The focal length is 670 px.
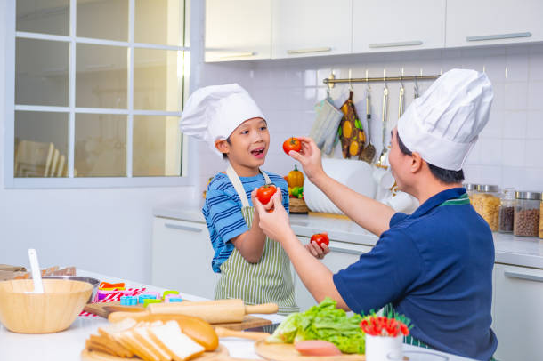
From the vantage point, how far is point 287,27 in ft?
11.6

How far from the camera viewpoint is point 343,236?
2.86m

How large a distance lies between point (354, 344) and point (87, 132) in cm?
279

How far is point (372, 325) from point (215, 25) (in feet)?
9.94

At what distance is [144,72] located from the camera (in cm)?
385

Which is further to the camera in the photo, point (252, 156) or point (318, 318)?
point (252, 156)

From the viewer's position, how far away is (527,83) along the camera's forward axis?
9.95 ft

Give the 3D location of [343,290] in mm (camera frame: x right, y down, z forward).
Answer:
(152, 233, 1417)

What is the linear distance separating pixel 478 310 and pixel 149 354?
73cm

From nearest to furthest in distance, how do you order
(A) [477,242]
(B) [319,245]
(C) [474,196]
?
(A) [477,242] → (B) [319,245] → (C) [474,196]

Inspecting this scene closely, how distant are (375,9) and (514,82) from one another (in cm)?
73

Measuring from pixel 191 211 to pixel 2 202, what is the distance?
96cm

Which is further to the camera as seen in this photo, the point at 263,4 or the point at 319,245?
the point at 263,4

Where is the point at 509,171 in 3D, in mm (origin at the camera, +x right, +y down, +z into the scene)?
(1104, -43, 3096)

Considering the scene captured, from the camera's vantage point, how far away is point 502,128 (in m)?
3.12

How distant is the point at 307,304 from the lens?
3.05 m

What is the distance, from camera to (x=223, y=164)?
4117 mm

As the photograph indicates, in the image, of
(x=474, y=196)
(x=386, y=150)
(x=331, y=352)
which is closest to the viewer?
(x=331, y=352)

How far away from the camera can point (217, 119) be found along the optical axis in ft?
6.98

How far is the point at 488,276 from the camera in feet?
4.82

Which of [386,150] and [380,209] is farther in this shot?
[386,150]

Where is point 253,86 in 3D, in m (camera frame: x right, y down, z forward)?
(-0.11, -0.59, 4.18)

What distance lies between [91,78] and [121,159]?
478mm
